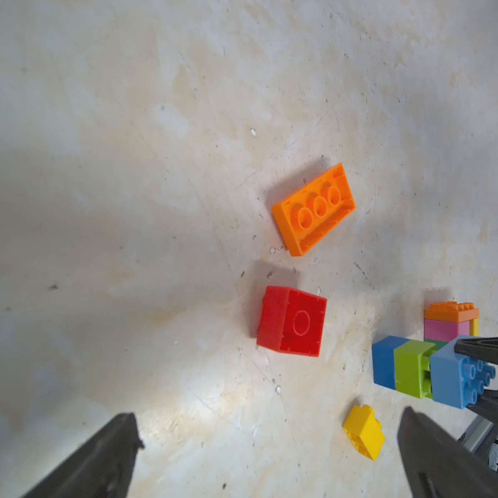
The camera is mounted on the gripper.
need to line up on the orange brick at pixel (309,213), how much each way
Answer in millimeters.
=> 29 millimeters to the right and 37 millimeters up to line up with the orange brick at pixel (309,213).
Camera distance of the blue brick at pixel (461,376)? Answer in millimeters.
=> It's about 185 millimeters away.
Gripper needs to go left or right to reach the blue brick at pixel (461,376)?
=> Should be right.
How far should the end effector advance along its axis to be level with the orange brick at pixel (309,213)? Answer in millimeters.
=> The orange brick at pixel (309,213) is 101 millimeters ahead.
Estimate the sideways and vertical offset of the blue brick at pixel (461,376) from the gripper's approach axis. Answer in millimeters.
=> To center the blue brick at pixel (461,376) on the tool axis, the gripper moves 132 millimeters to the right and 57 millimeters down.
